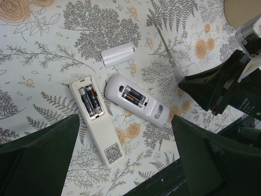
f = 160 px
**Question:** Find the true width of the loose white battery cover seen at [118, 54]. (Unit: cm)
**Answer:** About 2.8 cm.

**Question:** Straight-line distance, the loose white battery cover seen at [118, 54] to the rounded remote seen at [153, 112] (cm)?
**Answer:** It's about 11.8 cm.

**Question:** Which of these is closer to the viewer: the long flat remote seen at [104, 143] or the rounded remote seen at [153, 112]?
**Answer:** The long flat remote, I think.

